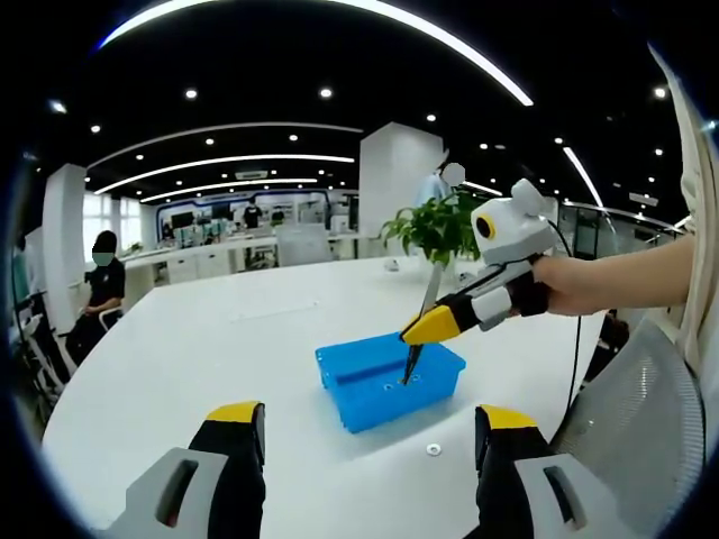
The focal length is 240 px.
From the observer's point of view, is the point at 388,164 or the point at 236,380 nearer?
the point at 236,380

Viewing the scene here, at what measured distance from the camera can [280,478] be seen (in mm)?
162

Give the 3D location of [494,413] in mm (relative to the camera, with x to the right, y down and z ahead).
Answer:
(57, 57, 90)

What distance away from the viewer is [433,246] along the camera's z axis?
747 mm

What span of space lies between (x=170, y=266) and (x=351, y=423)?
2689mm

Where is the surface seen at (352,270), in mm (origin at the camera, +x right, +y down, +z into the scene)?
(-92, -96, 1022)

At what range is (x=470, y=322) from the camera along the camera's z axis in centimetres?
18.7

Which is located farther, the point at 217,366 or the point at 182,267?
the point at 182,267

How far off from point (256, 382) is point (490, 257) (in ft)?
1.152

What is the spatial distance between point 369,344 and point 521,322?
41.1 centimetres

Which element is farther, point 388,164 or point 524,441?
point 388,164

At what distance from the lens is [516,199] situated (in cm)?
18.2

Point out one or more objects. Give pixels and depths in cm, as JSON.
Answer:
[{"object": "table", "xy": [225, 349], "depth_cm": 37.8}]

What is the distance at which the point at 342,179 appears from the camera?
474.8 cm

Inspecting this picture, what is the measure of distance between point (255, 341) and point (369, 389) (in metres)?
0.254

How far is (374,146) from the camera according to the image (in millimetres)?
3110

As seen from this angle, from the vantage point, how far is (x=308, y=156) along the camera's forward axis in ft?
13.594

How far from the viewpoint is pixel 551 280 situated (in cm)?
17.5
